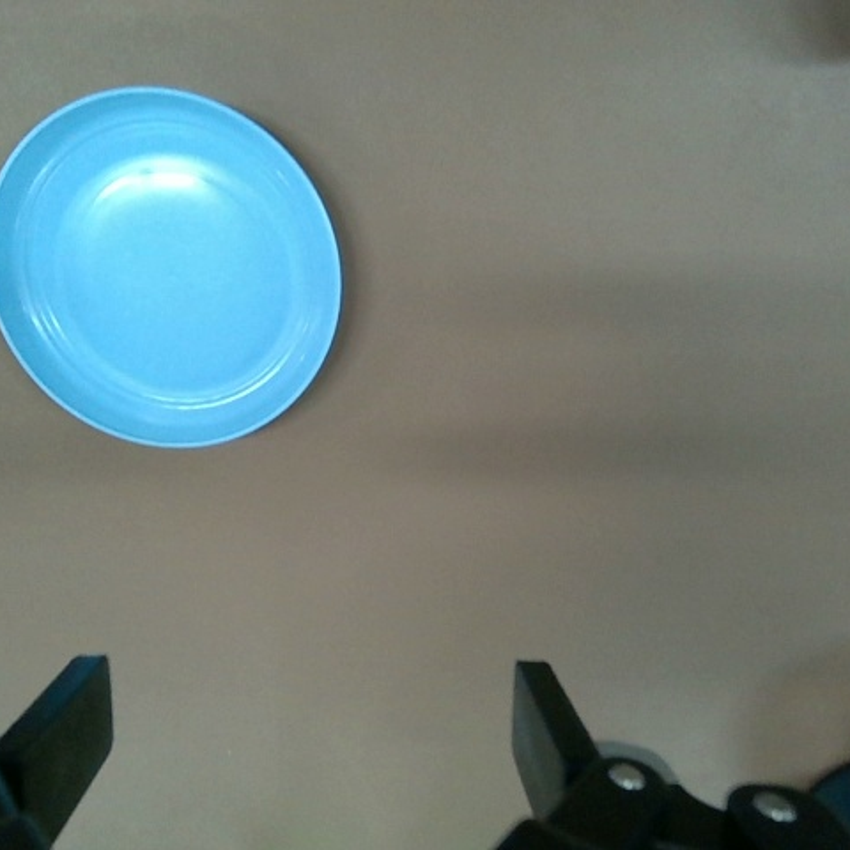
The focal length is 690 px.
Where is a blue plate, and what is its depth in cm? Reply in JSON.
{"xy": [160, 255], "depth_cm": 39.5}
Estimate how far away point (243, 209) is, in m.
0.385
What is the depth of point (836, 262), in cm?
40.1
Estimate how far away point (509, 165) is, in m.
0.382
